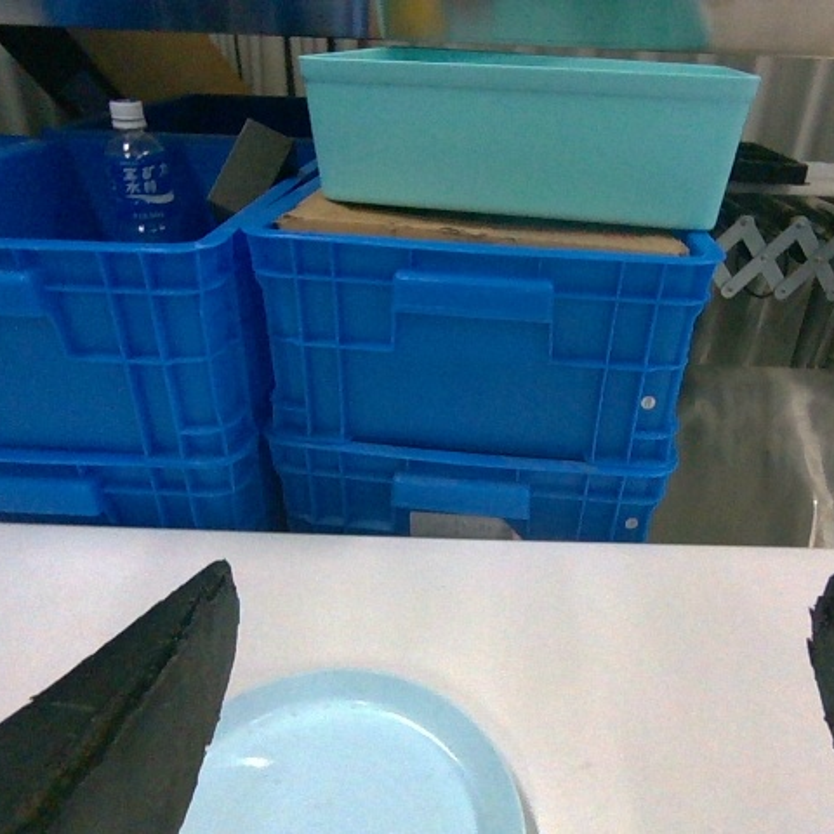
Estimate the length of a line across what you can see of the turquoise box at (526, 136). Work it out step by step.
Real size ≈ 30.2 cm
Edges: (311, 122), (735, 150)
Size in pixels = √((735 − 311)² + (150 − 122)²) = 425 px
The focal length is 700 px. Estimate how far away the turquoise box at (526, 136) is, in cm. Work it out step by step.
Distance = focal length × real size ÷ size in pixels = 700 × 30.2 ÷ 425 = 49.7 cm
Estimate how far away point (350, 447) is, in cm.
52.2
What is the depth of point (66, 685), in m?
0.073
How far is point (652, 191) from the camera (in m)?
0.494
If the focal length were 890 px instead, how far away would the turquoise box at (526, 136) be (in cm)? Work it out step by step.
Distance = focal length × real size ÷ size in pixels = 890 × 30.2 ÷ 425 = 63.2 cm
